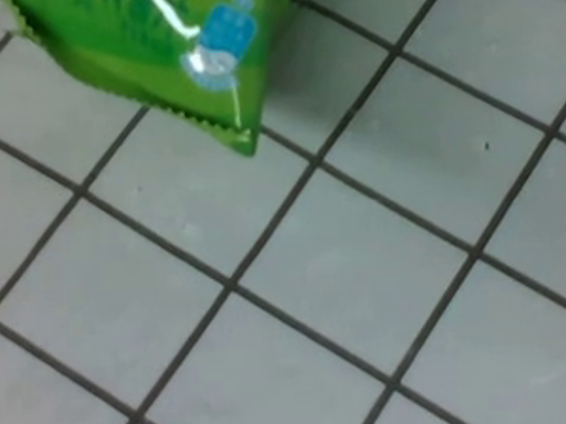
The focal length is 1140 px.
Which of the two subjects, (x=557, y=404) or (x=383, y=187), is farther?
(x=383, y=187)

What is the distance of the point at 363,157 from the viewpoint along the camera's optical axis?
298mm

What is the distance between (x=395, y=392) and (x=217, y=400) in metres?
0.043

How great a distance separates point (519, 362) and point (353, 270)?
4.6 centimetres

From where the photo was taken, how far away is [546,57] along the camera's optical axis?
305mm

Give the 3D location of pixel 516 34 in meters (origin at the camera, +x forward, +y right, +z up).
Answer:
(0.308, 0.063, 0.048)

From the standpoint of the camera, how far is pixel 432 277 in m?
0.284

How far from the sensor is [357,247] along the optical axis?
288mm

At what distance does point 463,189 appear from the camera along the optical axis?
11.50 inches

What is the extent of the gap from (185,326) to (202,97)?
64 millimetres

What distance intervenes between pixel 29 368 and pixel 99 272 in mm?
29

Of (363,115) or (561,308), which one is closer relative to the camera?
(561,308)

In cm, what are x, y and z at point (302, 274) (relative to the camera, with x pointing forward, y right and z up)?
(28.7, 0.5, -1.6)

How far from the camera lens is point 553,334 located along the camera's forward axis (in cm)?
27.6

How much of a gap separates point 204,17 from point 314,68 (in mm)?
67

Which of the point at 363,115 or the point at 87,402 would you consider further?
the point at 363,115

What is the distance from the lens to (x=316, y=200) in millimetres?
294

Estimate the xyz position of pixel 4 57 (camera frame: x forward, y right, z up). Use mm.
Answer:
(318, -76, 42)

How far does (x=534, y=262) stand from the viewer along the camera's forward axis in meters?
0.283

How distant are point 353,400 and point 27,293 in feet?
0.283

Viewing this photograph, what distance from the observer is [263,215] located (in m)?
0.294
